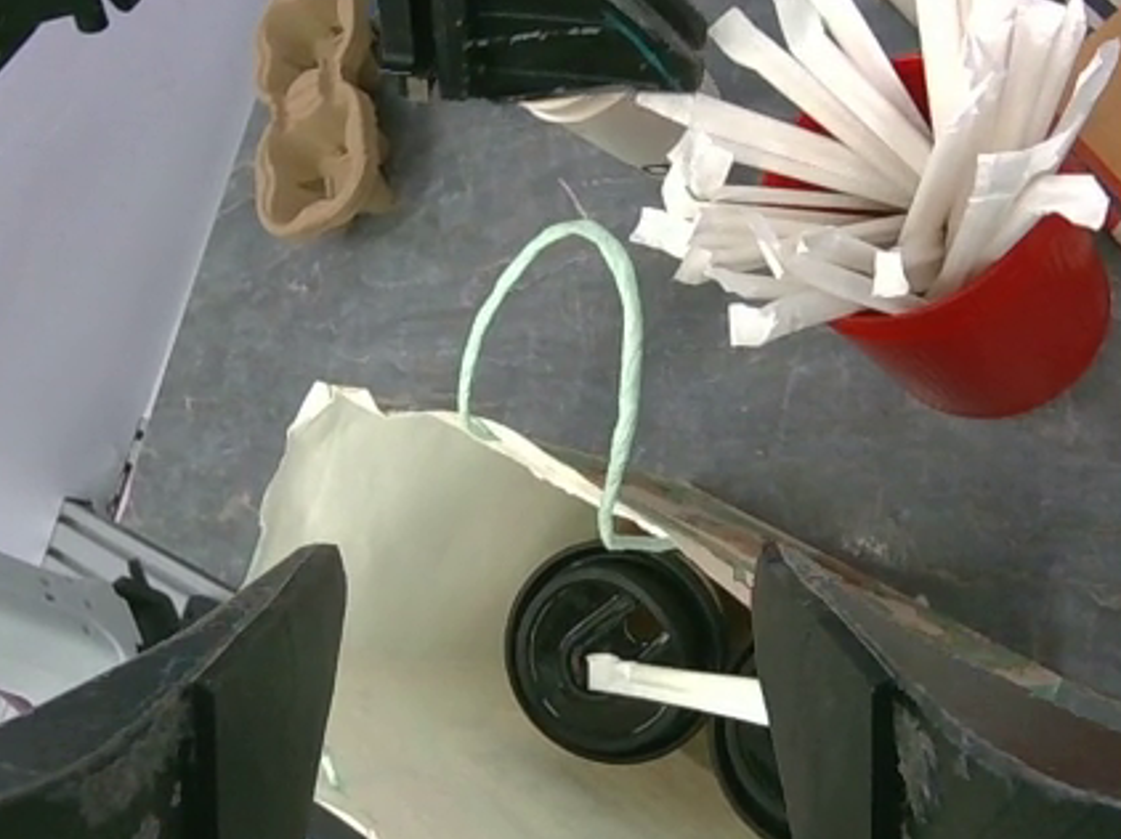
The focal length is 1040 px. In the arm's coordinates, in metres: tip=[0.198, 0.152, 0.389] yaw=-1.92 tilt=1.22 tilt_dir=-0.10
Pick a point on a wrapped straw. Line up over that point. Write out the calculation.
Wrapped straw: pixel (678, 691)
Going straight down, the gripper lands at: (1043, 666)
Error right in the picture ≈ -0.075 m
Error up in the picture ≈ -0.013 m
Picture right, in the arm's axes = (cos(yaw), sin(yaw)) = (cos(-1.92), sin(-1.92)) = (-0.342, -0.940)
Picture up, in the arm's axes = (-sin(yaw), cos(yaw)) = (0.940, -0.342)
Move = error right · picture right + error up · picture up = -0.075 · (-0.342, -0.940) + (-0.013) · (0.940, -0.342) = (0.013, 0.075) m
Target = tip + move = (0.198, 0.152) + (0.013, 0.075) = (0.211, 0.227) m
Distance to move = √(0.013² + 0.075²) = 0.076 m
Lined up to begin with (within 0.02 m)? 0.076 ≥ 0.02, so no
